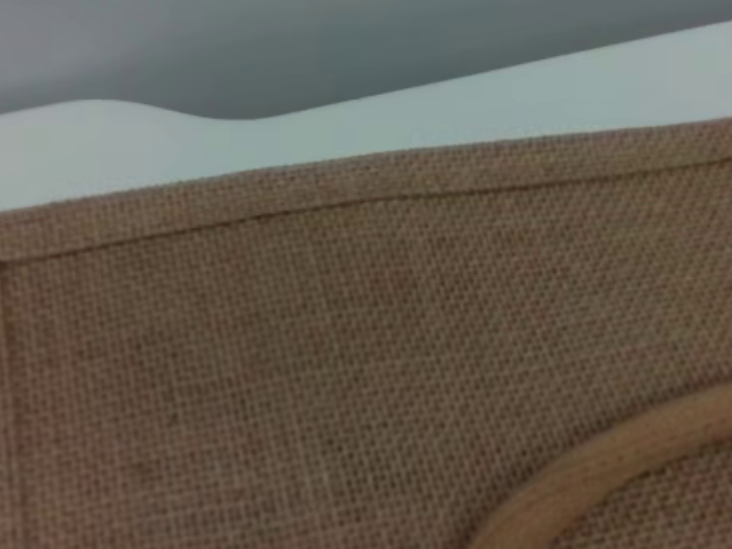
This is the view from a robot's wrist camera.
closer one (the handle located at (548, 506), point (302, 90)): the handle located at (548, 506)
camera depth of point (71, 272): 0.25 metres
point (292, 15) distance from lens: 0.33 metres
